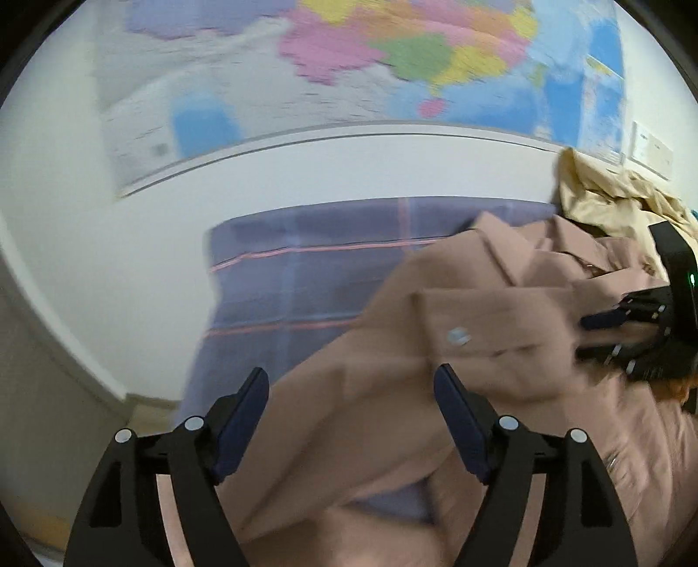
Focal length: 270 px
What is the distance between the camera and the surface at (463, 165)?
31.1 centimeters
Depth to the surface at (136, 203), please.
33.9 centimeters
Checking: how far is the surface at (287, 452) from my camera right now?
15.5 centimeters
